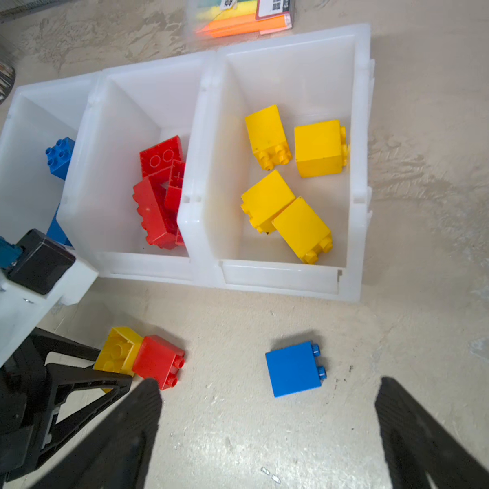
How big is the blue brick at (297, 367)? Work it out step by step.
Physical span ≈ 3.9 cm
Opposite edges: (269, 375), (316, 363)
Span in the image = √((316 − 269)² + (375 − 363)²) = 49 px
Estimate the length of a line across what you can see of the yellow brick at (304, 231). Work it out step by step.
Physical span ≈ 3.2 cm
Opposite edges: (289, 245), (320, 218)
Span in the image = √((320 − 289)² + (245 − 218)²) = 41 px
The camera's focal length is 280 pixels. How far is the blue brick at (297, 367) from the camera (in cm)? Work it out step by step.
Depth = focal length × physical span / span in the image = 280 × 3.9 / 49 = 22.3 cm
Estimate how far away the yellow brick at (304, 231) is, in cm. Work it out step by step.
Depth = focal length × physical span / span in the image = 280 × 3.2 / 41 = 21.9 cm
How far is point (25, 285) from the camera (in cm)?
17.6
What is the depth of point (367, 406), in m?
0.211
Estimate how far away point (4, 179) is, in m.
0.284
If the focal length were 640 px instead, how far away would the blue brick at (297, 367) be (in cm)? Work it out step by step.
Depth = focal length × physical span / span in the image = 640 × 3.9 / 49 = 50.9 cm
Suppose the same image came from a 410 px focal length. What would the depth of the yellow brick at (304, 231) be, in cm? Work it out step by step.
Depth = focal length × physical span / span in the image = 410 × 3.2 / 41 = 32.0 cm
